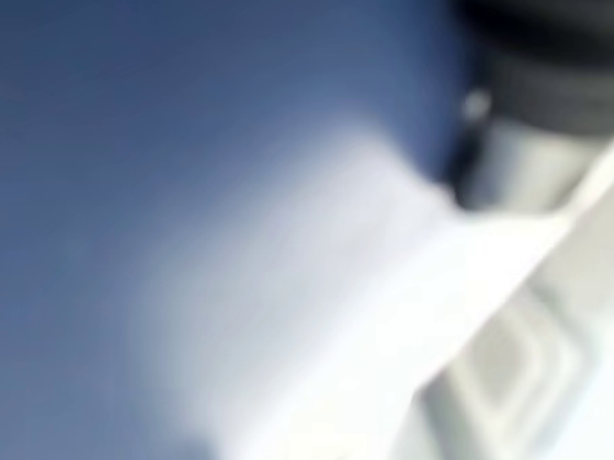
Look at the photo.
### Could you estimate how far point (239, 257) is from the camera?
Approximately 0.081 meters.

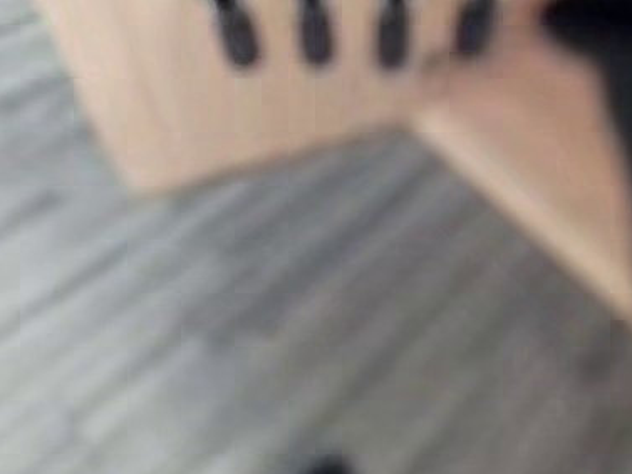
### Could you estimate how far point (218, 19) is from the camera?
Approximately 0.140 meters.

